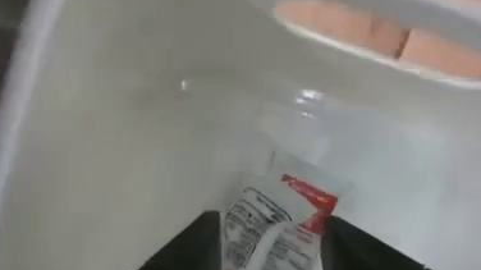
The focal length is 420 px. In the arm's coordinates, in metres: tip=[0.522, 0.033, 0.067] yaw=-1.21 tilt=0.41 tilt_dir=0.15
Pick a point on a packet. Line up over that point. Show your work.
Packet: at (274, 252)
Where the gripper would land: (260, 221)
Offset right in the picture ~ 0.005 m
Offset up in the picture ~ -0.010 m
Picture right, in the arm's axes = (cos(yaw), sin(yaw)) = (cos(-1.21), sin(-1.21)) = (0.353, -0.936)
Picture up, in the arm's axes = (-sin(yaw), cos(yaw)) = (0.936, 0.353)
Move = offset right * picture right + offset up * picture up = 0.005 * (0.353, -0.936) + (-0.010) * (0.936, 0.353) = (-0.008, -0.008) m
Goal = tip + move = (0.522, 0.033) + (-0.008, -0.008) = (0.514, 0.025) m
Distance to move = sqrt((-0.008)**2 + (-0.008)**2) = 0.011 m
Already lined up (within 0.02 m)? 0.011 < 0.02, so yes
